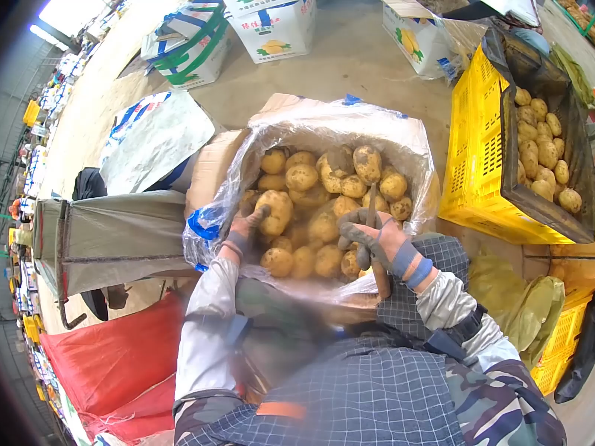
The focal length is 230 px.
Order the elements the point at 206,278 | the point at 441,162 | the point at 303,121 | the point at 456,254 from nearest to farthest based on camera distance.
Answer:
the point at 456,254 → the point at 206,278 → the point at 303,121 → the point at 441,162

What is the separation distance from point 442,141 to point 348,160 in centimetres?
89.6

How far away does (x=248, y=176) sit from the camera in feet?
2.011

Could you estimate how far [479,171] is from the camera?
0.451 m

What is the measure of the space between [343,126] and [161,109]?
0.672 m

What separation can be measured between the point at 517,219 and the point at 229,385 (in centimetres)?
73.9

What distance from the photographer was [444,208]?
66.9 cm

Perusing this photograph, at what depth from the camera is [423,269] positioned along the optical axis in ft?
0.928

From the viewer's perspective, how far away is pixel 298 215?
677 millimetres

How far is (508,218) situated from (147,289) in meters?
1.603

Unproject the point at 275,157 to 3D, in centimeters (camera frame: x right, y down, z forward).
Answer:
(-6.5, -18.2, 62.6)

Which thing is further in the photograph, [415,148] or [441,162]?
[441,162]

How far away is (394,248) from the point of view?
293 millimetres

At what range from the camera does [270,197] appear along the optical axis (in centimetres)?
51.9

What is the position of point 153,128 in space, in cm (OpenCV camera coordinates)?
(-51.6, -32.8, 64.1)

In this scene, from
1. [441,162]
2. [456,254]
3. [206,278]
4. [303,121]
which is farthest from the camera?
[441,162]

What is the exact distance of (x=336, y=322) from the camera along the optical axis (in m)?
0.492

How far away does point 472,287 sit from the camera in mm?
509

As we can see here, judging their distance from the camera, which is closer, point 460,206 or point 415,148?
point 415,148

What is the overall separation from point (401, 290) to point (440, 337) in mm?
126

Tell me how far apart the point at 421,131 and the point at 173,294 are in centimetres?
117.8

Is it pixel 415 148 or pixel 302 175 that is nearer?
pixel 415 148

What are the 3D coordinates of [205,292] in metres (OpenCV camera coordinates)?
(-0.173, 0.126, 0.386)
